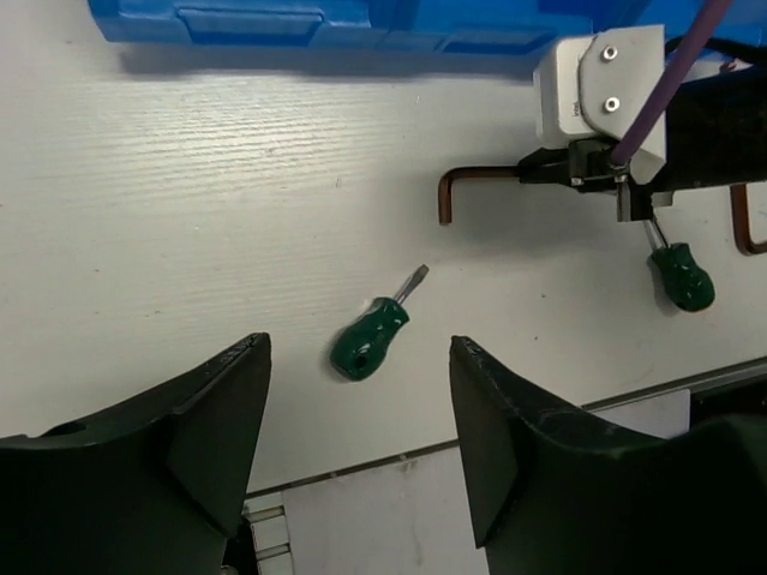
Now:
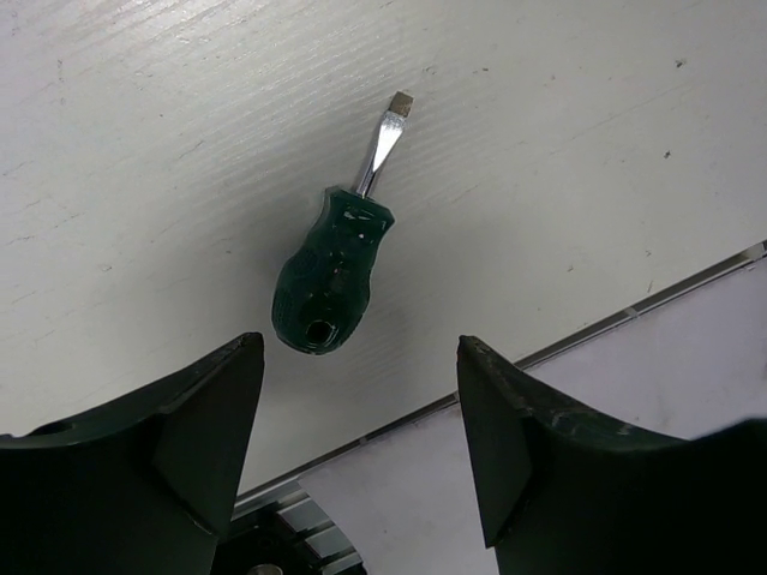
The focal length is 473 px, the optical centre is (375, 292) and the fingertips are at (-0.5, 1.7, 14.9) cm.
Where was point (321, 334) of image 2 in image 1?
[361, 363]
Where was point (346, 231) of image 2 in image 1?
[389, 315]
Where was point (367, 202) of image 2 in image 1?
[400, 306]
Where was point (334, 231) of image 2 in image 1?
[384, 313]
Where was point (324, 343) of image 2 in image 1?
[361, 370]
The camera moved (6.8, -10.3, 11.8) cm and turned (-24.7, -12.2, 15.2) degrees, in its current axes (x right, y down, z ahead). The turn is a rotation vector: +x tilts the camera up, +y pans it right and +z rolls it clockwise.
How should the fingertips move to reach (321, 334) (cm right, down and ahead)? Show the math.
Match in image 1: (361, 363)
Lens distortion: small
With the camera's turn undone = (361, 363) rotated by (24.7, 12.2, -15.2) degrees = (456, 143)
Disparity in y = 143 - 334 = -191 px
Pixels from centre = 143 - 292 = -149 px
Depth = (focal length * move down - pixels from centre * move ahead) / disparity = (473 * (-10.3) - (-149) * 11.8) / (-191) = (-4871.9 - (-1758.2)) / (-191) = -3113.7 / (-191) = 16.3 cm
Right of the camera = (x - centre x) * depth / focal length = (321 - 375) * 16.3 / 473 = -1.9 cm
Down from the camera = (y - centre y) * depth / focal length = (334 - 292) * 16.3 / 473 = 1.4 cm
From the fingertips = (right, down, depth) - fingertips = (-1.9, 1.4, 16.3) - (-0.5, 1.7, 14.9) = (-1.4, -0.3, 1.4) cm
Would the fingertips close on that exact spot? maybe
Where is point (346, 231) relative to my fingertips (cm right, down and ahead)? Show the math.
Match in image 1: (389, 315)
Lens distortion: small
With the camera's turn undone = (389, 315) rotated by (24.7, 12.2, -15.2) degrees = (475, 81)
Disparity in y = 81 - 231 = -150 px
Pixels from centre = 81 - 292 = -211 px
Depth = (focal length * move down - pixels from centre * move ahead) / disparity = (473 * (-10.3) - (-211) * 11.8) / (-150) = (-4871.9 - (-2489.8)) / (-150) = -2382.1 / (-150) = 15.9 cm
Right of the camera = (x - centre x) * depth / focal length = (346 - 375) * 15.9 / 473 = -1.0 cm
Down from the camera = (y - centre y) * depth / focal length = (231 - 292) * 15.9 / 473 = -2.1 cm
From the fingertips = (right, down, depth) - fingertips = (-1.0, -2.1, 15.9) - (-0.5, 1.7, 14.9) = (-0.5, -3.8, 1.0) cm
Would the fingertips close on that exact spot? no
